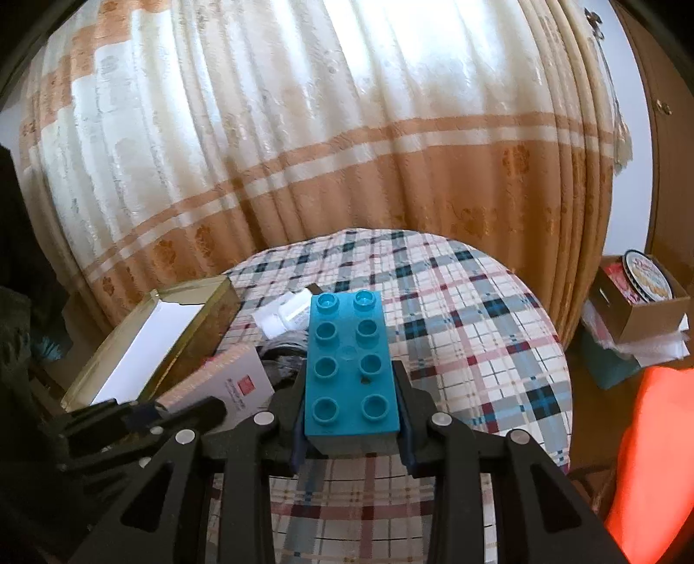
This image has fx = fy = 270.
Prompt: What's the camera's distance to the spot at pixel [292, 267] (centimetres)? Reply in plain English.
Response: It's roughly 43.6 cm from the lens.

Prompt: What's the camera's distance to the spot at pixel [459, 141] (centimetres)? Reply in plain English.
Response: It's roughly 46.1 cm from the lens.

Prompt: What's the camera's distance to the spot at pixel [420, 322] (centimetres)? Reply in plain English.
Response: It's roughly 24.9 cm from the lens.

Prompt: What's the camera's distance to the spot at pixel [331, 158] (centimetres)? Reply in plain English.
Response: It's roughly 46.2 cm from the lens.

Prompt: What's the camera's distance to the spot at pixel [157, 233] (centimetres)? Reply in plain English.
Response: It's roughly 59.8 cm from the lens.

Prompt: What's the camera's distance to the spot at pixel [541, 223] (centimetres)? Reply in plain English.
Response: It's roughly 49.7 cm from the lens.

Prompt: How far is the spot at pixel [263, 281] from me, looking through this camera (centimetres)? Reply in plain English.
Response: Depth: 42.9 cm.

